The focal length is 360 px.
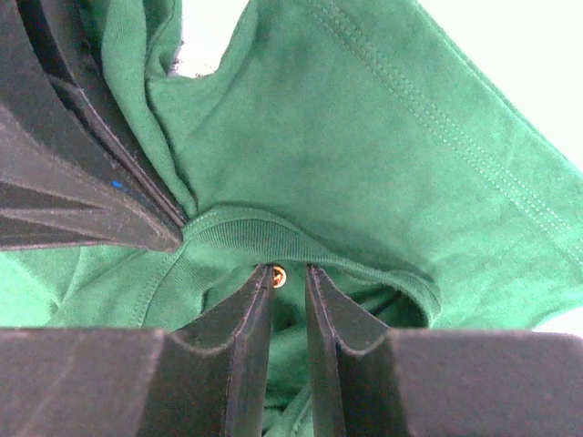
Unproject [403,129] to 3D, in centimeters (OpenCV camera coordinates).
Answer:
(4.3, -3.6, 13.8)

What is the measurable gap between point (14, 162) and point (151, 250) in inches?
3.04

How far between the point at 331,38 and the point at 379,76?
22 millimetres

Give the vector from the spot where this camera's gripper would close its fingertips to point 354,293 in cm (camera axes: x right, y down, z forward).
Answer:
(3.1, 1.4, 1.8)

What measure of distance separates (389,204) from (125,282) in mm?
122

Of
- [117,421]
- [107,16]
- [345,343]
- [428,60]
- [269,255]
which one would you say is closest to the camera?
[117,421]

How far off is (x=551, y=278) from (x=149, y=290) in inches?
7.11

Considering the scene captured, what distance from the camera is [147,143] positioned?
5.16 inches

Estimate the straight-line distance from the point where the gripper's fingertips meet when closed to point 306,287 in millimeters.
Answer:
11

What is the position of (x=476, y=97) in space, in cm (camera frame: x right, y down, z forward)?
(6.8, -4.6, 13.1)

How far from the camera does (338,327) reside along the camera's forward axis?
0.265 feet

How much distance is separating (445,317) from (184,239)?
132 mm

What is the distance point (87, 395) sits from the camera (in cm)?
3.0

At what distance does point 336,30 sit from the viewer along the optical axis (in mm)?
126

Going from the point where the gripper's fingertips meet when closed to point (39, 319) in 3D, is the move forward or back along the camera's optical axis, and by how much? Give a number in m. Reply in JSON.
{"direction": "forward", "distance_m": 0.054}

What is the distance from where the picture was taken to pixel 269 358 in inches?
6.54

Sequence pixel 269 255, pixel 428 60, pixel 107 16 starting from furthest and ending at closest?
pixel 269 255 > pixel 428 60 > pixel 107 16

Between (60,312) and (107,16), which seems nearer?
(107,16)

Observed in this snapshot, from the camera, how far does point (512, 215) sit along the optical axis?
15.0 cm

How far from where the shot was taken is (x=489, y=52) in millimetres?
124

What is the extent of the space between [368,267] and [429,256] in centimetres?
3.3

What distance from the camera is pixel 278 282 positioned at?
0.534 feet

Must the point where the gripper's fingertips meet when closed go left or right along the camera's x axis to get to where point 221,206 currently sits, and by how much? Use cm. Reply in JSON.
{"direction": "left", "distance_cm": 3.0}

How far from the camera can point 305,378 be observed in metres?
0.169

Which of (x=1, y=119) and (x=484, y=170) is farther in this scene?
(x=484, y=170)

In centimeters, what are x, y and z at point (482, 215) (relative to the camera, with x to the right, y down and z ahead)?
(8.1, -0.3, 15.1)

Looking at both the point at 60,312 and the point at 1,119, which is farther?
the point at 60,312
